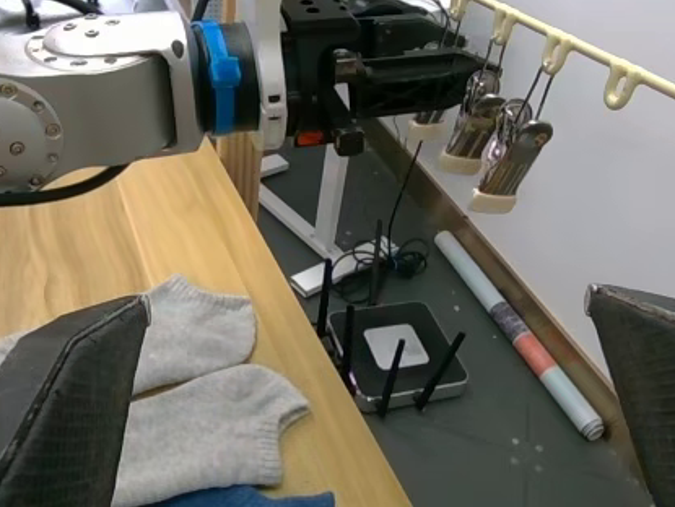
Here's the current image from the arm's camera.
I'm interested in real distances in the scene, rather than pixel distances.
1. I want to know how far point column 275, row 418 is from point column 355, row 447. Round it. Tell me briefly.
Roughly 5 cm in a straight line.
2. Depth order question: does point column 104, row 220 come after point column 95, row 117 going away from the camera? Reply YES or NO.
YES
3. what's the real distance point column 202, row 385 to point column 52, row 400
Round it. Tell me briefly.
Estimated: 34 cm.
